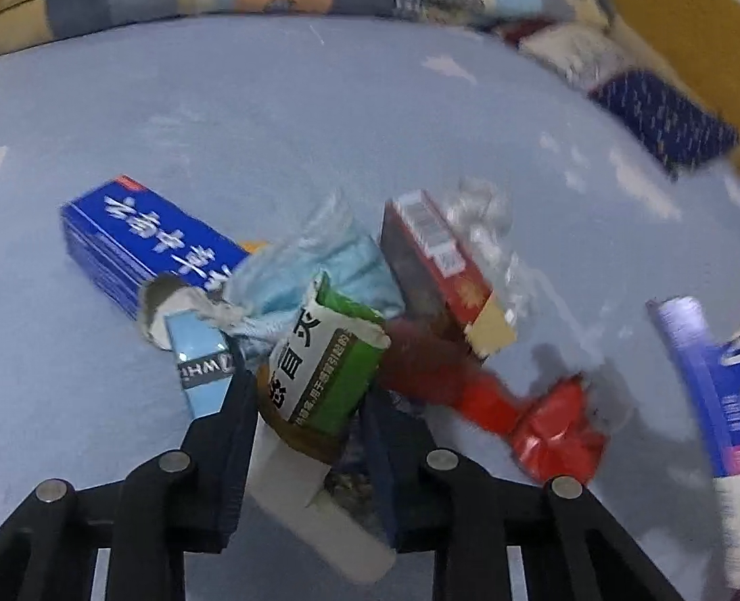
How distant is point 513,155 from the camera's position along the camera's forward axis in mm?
388

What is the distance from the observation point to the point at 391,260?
0.673 feet

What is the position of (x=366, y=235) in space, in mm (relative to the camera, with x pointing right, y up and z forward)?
(-2, 32, 206)

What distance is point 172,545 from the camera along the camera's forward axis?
0.060 m

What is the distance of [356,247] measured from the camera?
0.654ft

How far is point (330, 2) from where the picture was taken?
562mm

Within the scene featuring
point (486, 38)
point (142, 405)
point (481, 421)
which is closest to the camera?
point (142, 405)

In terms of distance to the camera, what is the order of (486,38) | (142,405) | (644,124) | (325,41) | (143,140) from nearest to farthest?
(142,405)
(143,140)
(325,41)
(644,124)
(486,38)

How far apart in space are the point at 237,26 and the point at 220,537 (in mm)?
633

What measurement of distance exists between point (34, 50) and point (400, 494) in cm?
70.1

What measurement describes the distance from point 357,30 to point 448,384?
0.610m

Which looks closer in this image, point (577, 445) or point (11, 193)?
point (577, 445)

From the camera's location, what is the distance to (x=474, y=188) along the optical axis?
0.825 feet

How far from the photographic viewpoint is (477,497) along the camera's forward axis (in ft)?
0.245

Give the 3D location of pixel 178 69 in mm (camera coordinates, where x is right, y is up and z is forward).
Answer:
(-205, 257, 372)

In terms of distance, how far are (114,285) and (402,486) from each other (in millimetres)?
168

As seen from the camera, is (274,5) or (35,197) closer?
(35,197)

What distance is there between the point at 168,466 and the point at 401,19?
2.614ft

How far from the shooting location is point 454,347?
0.168m

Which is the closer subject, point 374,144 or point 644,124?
point 374,144

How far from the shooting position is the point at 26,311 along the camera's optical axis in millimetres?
167

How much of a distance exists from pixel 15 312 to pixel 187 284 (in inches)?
4.34

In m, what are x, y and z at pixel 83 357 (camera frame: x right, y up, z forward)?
(-0.136, -0.030, 0.164)
